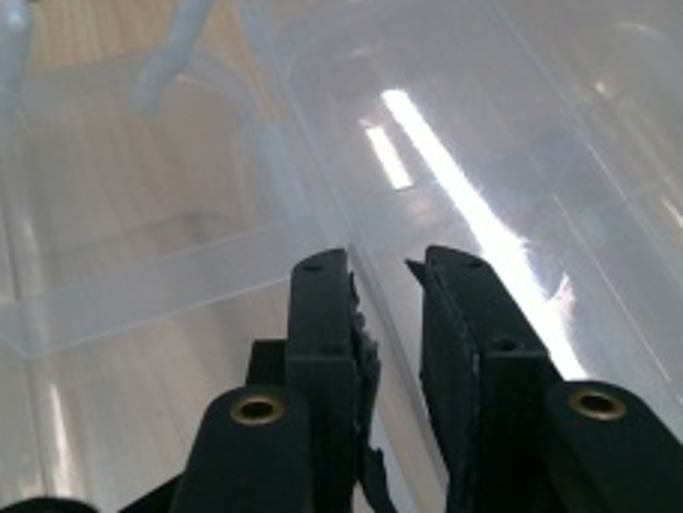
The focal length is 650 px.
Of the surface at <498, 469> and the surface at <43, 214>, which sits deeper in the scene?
The surface at <43, 214>

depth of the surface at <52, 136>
~13.8 inches

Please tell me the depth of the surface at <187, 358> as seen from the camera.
~11.6 inches

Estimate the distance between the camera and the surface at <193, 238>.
~12.9 inches

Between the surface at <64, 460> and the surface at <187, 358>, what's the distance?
~2.6 inches

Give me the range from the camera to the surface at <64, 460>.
~10.6 inches

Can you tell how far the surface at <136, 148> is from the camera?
~13.8 inches

